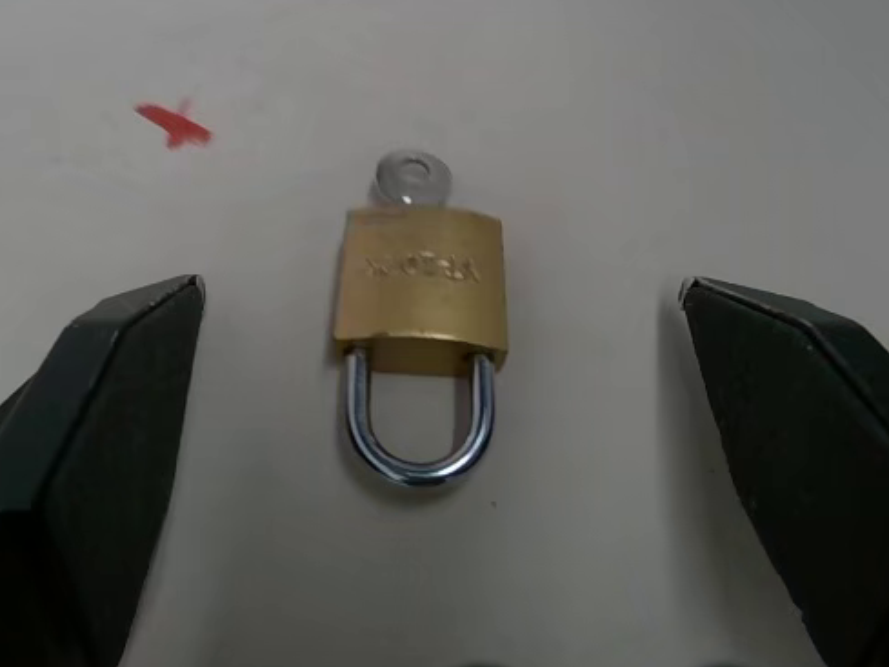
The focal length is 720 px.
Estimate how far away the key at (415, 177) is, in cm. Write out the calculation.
Physical size: about 1.2 cm
Endpoints: (375, 177), (449, 177)
Size in the image = 449 - 375 = 74 px
Distance from the camera = focal length * physical size / size in the image = 720 * 1.2 / 74 = 11.7 cm
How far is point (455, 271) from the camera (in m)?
0.097
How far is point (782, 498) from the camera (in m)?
0.075
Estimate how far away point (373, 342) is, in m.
0.093
